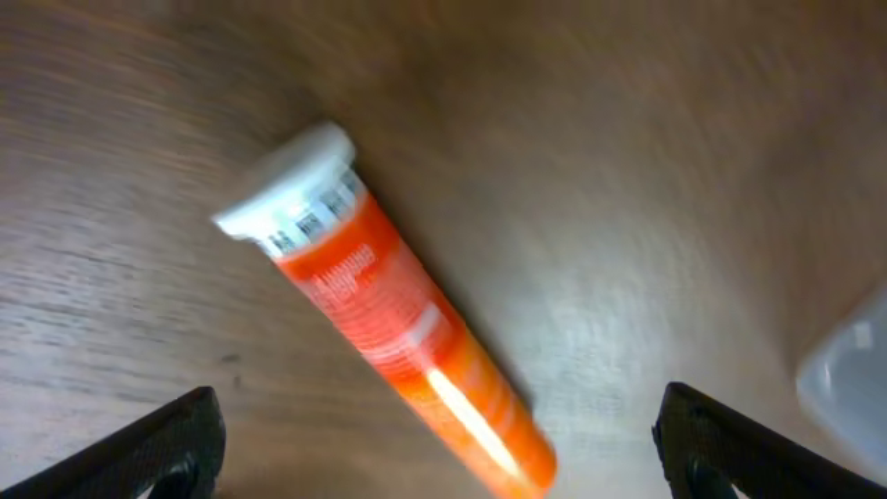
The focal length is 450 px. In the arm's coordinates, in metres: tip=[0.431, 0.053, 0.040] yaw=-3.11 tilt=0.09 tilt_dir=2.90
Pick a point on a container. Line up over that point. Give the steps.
Container: at (306, 212)
Going straight down, the gripper lands at: (434, 335)
Error right in the picture ≈ -0.027 m
Error up in the picture ≈ 0.037 m
Picture right, in the arm's axes = (cos(yaw), sin(yaw)) = (cos(-3.11), sin(-3.11)) = (-1.000, -0.032)
Picture up, in the arm's axes = (-sin(yaw), cos(yaw)) = (0.032, -1.000)
Move = error right × picture right + error up × picture up = -0.027 × (-1.000, -0.032) + 0.037 × (0.032, -1.000) = (0.028, -0.036) m
Goal = tip + move = (0.431, 0.053) + (0.028, -0.036) = (0.459, 0.017) m
Distance to move = √(0.028² + (-0.036)²) = 0.046 m
Lined up to begin with (within 0.02 m)? 0.046 ≥ 0.02, so no
